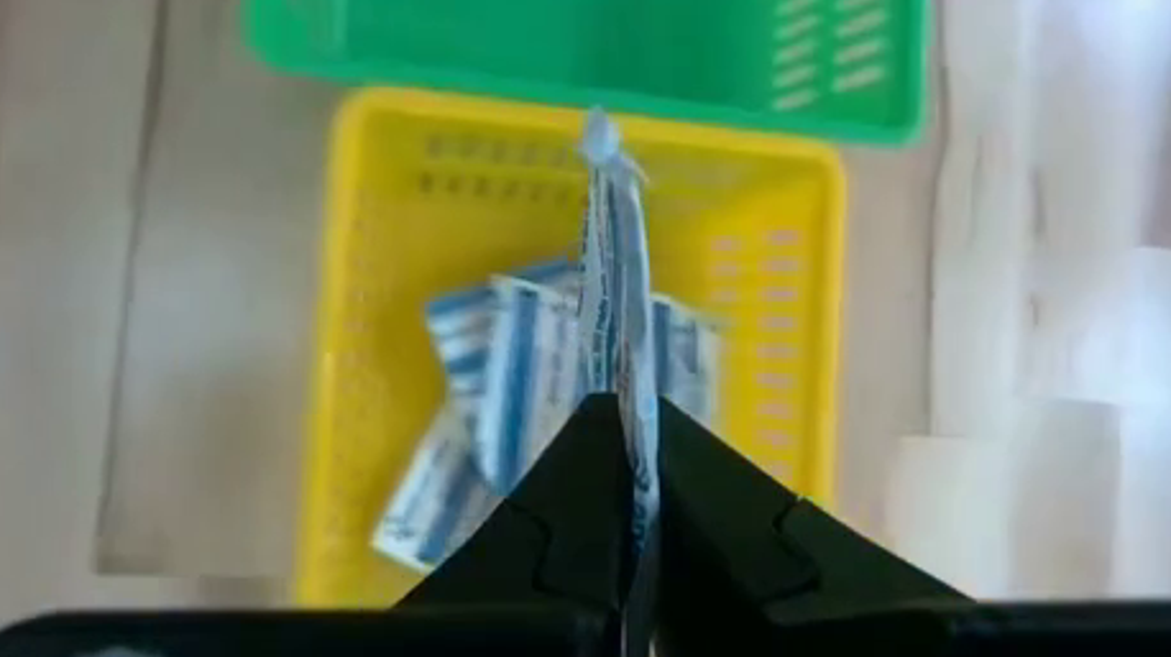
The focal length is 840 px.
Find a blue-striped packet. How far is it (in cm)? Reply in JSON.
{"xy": [446, 502], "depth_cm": 21.2}
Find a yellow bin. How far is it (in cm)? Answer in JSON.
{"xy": [456, 170], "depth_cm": 20.0}
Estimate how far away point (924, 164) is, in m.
0.26
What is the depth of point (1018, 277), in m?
0.27
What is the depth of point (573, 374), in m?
0.21
